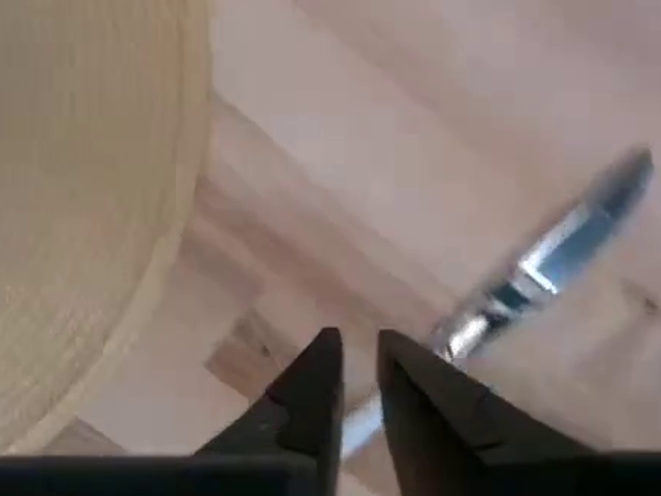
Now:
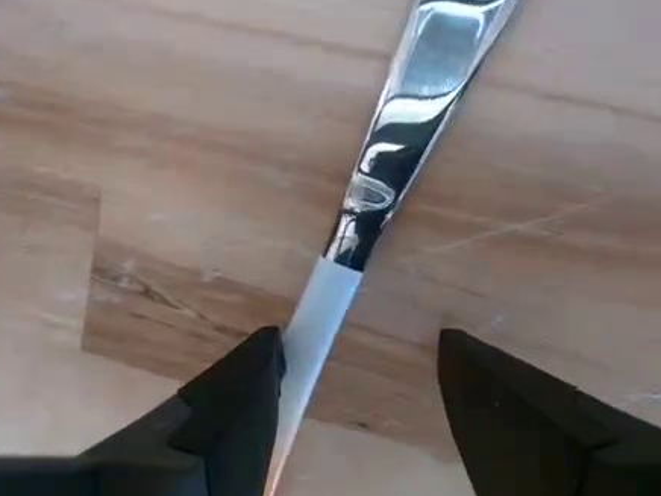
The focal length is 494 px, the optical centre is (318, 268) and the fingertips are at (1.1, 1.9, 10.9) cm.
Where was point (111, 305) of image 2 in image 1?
[236, 349]
